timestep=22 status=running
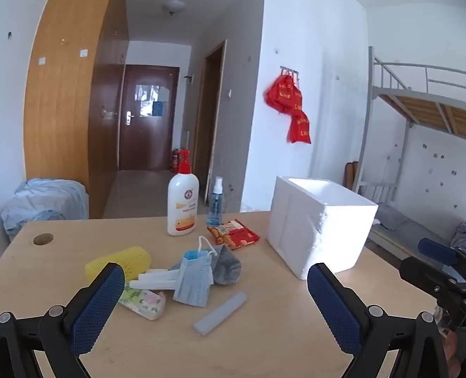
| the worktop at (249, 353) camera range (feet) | 0.7 |
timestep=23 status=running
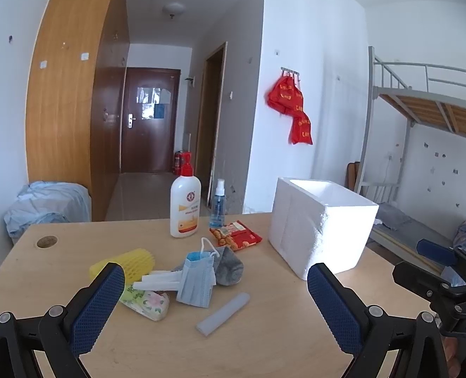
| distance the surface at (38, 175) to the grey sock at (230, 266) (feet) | 5.6 |
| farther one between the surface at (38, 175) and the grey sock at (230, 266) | surface at (38, 175) |
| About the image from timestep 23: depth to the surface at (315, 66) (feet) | 5.8 |
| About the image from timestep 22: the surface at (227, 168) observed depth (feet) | 7.1 |
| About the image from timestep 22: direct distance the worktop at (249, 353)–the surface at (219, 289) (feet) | 0.4 |
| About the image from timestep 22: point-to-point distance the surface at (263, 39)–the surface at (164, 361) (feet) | 6.5 |
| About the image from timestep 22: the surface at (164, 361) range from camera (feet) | 0.6 |
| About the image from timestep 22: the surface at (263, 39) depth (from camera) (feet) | 4.9 |
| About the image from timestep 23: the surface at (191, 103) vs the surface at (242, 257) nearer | surface at (242, 257) |
